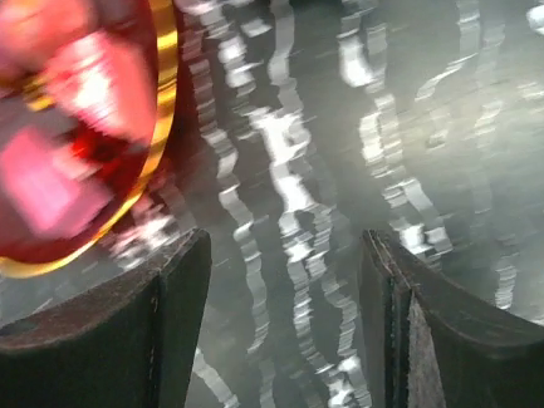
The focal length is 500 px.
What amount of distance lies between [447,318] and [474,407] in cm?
2.4

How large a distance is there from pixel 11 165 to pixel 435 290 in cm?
29.2

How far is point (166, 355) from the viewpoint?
0.10 metres

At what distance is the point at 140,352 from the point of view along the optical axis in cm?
8.5

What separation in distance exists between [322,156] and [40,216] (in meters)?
0.17

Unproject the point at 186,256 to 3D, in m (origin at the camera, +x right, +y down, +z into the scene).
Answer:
(-0.020, 0.012, 0.120)

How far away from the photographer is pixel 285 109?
0.28 meters

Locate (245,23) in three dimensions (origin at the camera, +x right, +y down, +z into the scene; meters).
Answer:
(-0.015, -0.107, 0.289)

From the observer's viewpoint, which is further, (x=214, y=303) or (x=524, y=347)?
(x=214, y=303)

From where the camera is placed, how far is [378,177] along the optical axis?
10.48 inches

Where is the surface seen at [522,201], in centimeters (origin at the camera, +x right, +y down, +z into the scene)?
(12.6, -0.1, 24.0)

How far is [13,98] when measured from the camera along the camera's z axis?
0.34m

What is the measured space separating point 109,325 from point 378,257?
0.06m

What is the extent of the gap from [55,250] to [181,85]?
0.413 feet

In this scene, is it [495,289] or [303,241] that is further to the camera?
[303,241]

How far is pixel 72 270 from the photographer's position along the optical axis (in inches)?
13.63

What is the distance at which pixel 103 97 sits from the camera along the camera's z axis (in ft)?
0.89

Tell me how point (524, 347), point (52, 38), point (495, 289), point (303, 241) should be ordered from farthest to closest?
point (52, 38), point (303, 241), point (495, 289), point (524, 347)

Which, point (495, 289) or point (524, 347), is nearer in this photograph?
point (524, 347)

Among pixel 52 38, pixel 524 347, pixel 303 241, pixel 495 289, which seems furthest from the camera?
pixel 52 38

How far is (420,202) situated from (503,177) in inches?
1.72

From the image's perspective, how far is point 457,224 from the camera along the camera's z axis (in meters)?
0.25

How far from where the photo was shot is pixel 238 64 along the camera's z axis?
0.29 metres
